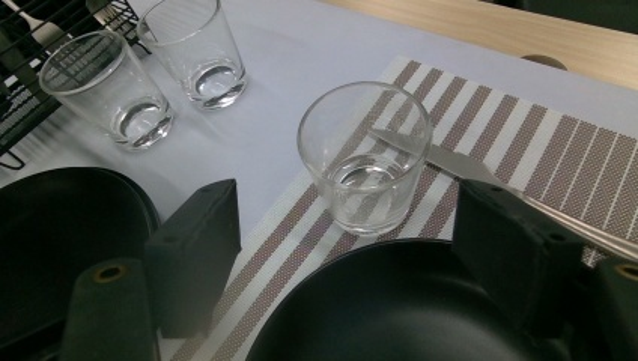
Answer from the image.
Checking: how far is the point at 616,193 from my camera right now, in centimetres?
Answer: 22.2 cm
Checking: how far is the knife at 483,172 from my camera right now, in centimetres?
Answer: 24.1 cm
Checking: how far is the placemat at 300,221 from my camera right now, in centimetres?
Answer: 25.1 cm
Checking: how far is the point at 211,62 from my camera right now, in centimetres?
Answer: 28.6 cm
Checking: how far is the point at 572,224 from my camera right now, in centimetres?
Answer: 21.3 cm
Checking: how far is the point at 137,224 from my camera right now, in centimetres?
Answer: 23.7 cm
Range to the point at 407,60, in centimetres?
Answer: 31.5 cm
